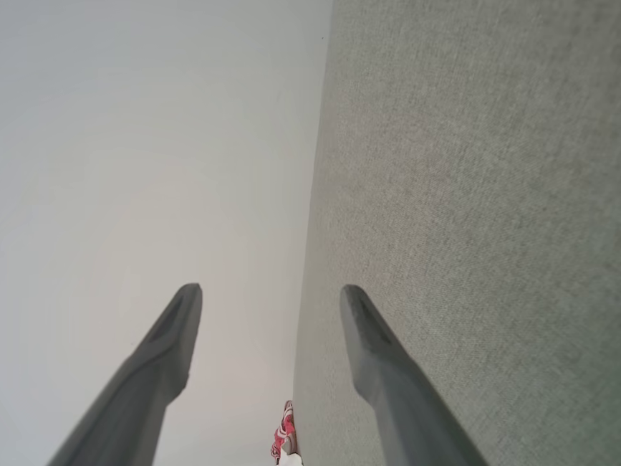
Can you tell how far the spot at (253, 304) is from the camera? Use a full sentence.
The spot at (253, 304) lies at roughly 74.6 centimetres from the camera.
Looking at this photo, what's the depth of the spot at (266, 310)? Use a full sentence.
Measured from the camera, the spot at (266, 310) is 76.0 centimetres away.
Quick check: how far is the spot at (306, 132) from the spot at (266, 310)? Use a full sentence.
The spot at (306, 132) and the spot at (266, 310) sit about 37.8 centimetres from each other.
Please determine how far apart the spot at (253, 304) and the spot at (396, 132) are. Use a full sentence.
A straight line from the spot at (253, 304) to the spot at (396, 132) would be 61.2 centimetres long.
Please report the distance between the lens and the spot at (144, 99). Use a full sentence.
By my estimate, the spot at (144, 99) is 51.9 centimetres from the camera.
